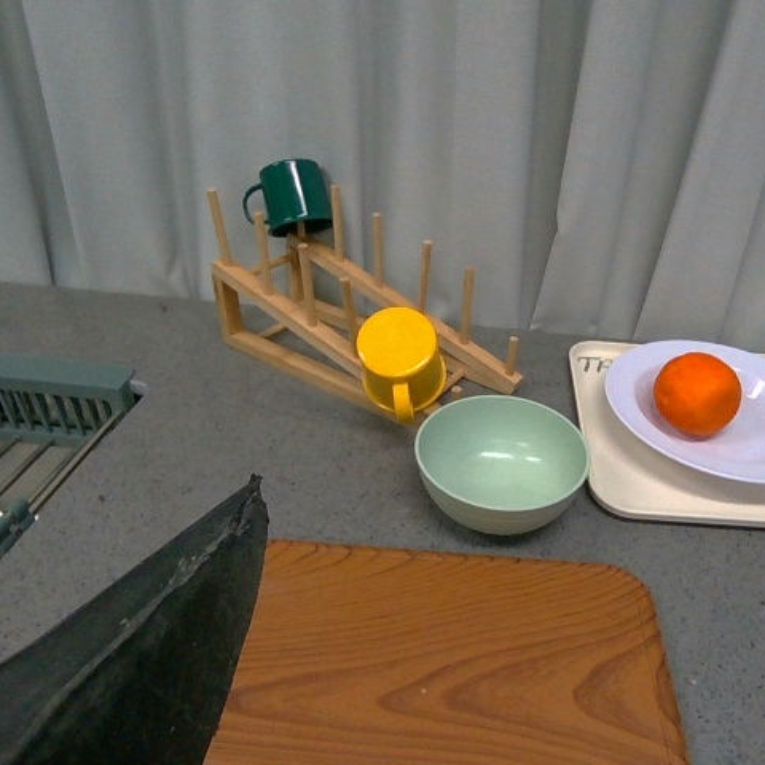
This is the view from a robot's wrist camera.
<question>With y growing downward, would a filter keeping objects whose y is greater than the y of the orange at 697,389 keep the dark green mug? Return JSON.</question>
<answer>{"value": "no"}</answer>
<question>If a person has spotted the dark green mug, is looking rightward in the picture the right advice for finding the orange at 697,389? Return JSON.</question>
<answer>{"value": "yes"}</answer>
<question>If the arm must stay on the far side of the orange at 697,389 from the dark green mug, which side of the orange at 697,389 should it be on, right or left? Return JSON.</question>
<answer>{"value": "right"}</answer>
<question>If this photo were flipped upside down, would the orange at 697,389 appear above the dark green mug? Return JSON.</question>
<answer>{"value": "yes"}</answer>
